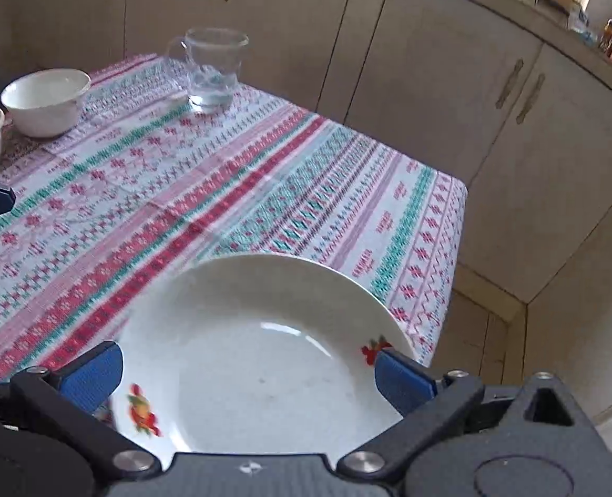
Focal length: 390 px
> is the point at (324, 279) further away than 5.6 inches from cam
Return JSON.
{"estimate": true}
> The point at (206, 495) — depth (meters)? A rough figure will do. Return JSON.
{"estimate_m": 0.05}
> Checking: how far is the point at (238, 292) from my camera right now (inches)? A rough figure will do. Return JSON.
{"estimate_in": 10}
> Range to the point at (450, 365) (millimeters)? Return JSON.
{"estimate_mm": 988}
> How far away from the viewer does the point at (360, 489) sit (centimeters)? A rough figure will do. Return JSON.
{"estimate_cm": 5}
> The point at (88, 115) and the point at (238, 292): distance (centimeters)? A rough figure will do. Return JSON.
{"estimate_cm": 34}
